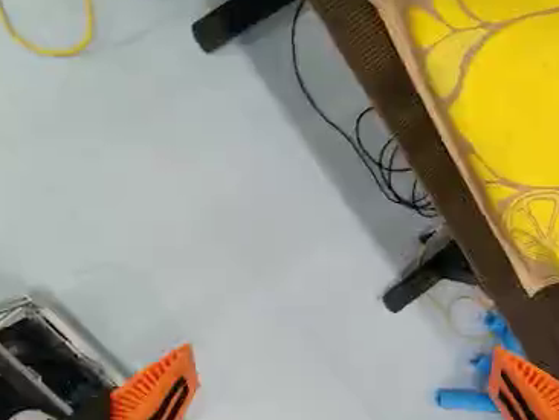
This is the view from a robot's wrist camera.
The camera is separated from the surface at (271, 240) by 107.0 centimeters.
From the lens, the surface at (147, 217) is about 103.1 centimeters away.
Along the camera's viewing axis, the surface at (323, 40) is 111.9 centimeters out.
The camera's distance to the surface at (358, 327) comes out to 109.2 centimeters.
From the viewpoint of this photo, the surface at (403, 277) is 111.8 centimeters away.
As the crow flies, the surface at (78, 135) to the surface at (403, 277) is 95.6 centimeters.
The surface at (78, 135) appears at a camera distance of 102.1 centimeters.
